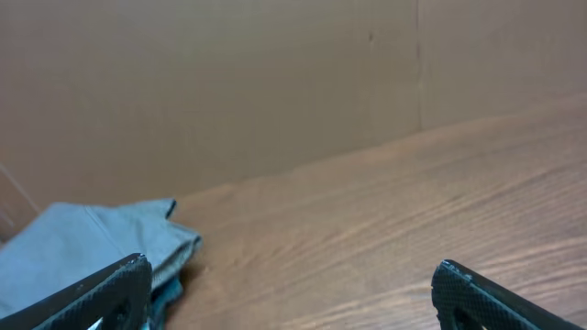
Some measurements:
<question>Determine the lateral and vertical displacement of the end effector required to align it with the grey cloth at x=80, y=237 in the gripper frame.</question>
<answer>Left: 249 mm, then down: 154 mm.</answer>
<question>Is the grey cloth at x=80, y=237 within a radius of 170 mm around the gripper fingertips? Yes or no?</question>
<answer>No.</answer>
